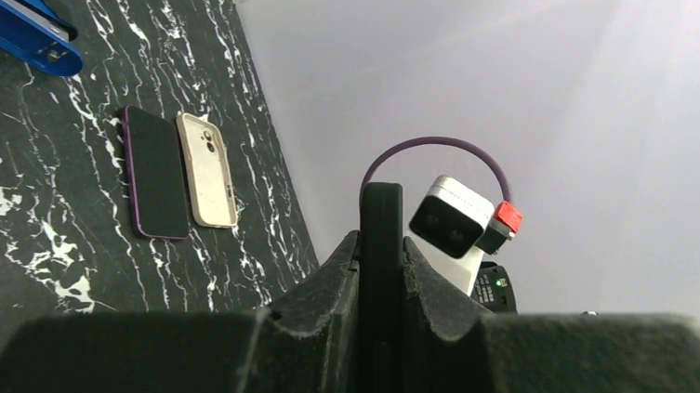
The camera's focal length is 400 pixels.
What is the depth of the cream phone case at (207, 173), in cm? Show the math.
True size ≈ 15.4 cm
Opposite edges: (197, 117), (217, 226)
Size in the image = √((217 − 197)² + (226 − 117)²) = 111 px
Distance from the camera = focal length × true size / size in the image = 400 × 15.4 / 111 = 55.5 cm
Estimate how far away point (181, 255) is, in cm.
44.3
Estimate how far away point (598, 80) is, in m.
0.731
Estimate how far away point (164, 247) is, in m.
0.422
